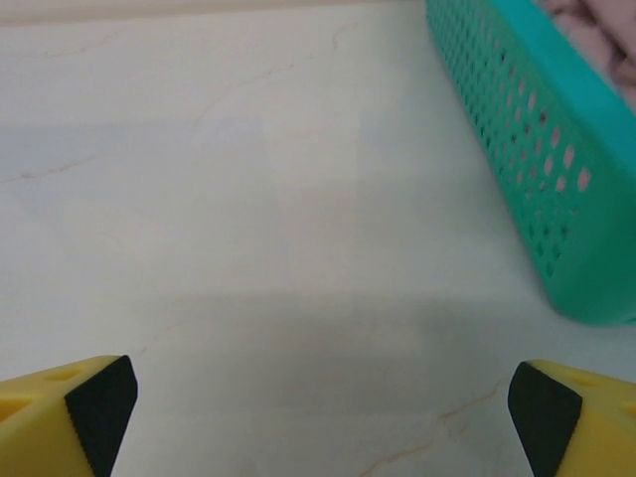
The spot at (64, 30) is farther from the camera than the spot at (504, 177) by 6.9 in.
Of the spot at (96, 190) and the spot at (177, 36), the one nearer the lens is the spot at (96, 190).
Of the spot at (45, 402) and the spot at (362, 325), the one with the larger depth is the spot at (362, 325).
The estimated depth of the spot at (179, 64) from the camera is 12.8 in.
